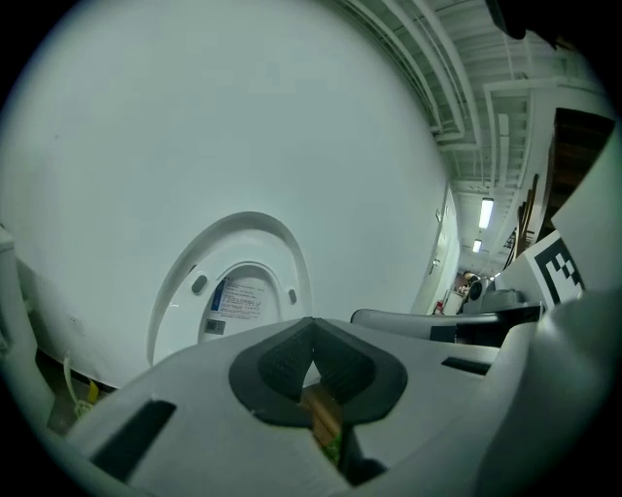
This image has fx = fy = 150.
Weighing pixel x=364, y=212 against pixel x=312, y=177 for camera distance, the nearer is pixel x=312, y=177.
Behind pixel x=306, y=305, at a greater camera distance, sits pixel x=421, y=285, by 101.4 centimeters.
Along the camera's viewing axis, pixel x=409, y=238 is 98.3 centimeters out.
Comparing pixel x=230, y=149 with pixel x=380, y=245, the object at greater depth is pixel x=380, y=245.
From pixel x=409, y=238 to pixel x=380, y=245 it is 42.8 centimeters.
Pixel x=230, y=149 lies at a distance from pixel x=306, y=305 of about 49.1 centimeters.
